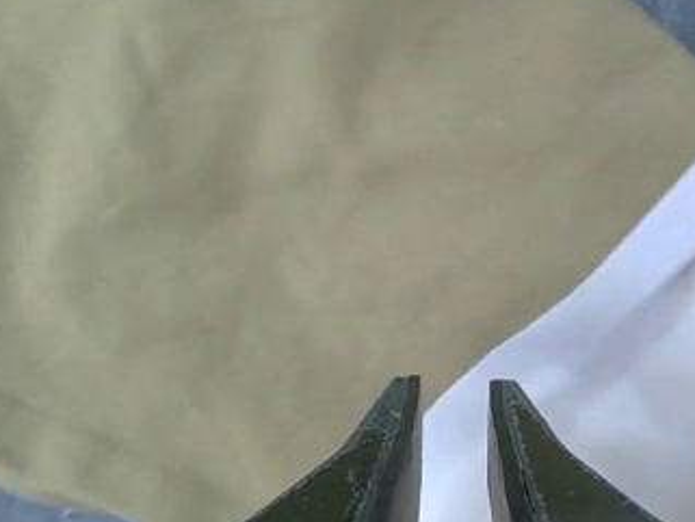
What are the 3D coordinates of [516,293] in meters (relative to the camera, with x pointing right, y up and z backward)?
(0.034, -0.007, -0.170)

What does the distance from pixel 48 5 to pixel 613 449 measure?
0.148 m

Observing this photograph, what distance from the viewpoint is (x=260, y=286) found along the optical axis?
179 mm

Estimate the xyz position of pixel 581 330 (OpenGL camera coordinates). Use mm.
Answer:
(48, -14, -168)

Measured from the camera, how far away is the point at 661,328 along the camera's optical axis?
165 millimetres

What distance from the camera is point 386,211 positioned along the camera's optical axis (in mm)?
173

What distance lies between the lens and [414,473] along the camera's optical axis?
116mm

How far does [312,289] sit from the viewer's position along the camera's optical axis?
0.584 ft

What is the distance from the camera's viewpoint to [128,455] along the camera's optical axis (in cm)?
18.7

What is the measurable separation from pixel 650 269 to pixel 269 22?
3.49 inches

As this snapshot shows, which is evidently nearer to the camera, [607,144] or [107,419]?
[607,144]

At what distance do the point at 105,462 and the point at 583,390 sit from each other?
10.2 centimetres

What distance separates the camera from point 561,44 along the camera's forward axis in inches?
6.06

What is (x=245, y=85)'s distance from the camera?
0.570 ft

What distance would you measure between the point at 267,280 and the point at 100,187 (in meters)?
0.038

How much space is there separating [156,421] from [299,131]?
69 millimetres

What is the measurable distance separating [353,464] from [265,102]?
9.0 cm

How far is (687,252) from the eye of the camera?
0.520 feet

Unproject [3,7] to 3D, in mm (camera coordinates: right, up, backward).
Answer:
(-71, 52, -188)

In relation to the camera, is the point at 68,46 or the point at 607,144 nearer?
the point at 607,144
